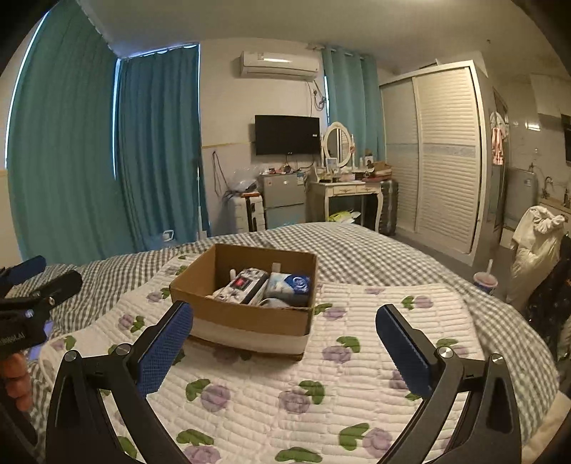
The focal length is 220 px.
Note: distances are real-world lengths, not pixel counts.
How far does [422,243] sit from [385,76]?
7.857ft

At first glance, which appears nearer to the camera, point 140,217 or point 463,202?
point 463,202

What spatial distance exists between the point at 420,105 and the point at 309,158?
150.3 cm

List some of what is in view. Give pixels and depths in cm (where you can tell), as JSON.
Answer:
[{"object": "blue pack", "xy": [291, 286], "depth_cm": 37.1}, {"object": "dressing table", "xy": [350, 193], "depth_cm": 217.2}, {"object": "white wardrobe", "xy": [435, 161], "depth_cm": 183.6}, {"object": "drink cup", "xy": [485, 280]}, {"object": "red-label pack", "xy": [243, 286], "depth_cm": 35.2}, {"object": "box", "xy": [246, 318], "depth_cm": 28.1}]

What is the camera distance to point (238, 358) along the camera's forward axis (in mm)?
306

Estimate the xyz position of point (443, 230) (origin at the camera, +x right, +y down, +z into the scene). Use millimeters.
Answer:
(1705, -98, 1924)

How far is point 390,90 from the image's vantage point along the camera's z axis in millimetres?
2132

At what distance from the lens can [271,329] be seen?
28.5 cm

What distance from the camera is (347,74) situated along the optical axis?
6.866 ft

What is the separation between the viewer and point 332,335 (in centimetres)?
35.7

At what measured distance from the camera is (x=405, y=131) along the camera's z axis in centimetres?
215.1

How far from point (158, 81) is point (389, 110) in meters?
2.807

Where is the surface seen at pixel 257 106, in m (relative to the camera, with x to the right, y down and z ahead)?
(-0.295, -1.399, 2.009)

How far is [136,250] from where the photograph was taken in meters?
1.973

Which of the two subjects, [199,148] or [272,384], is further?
[199,148]

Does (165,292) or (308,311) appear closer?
(308,311)

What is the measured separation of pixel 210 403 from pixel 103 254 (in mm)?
1718

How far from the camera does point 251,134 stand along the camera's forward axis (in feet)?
6.839
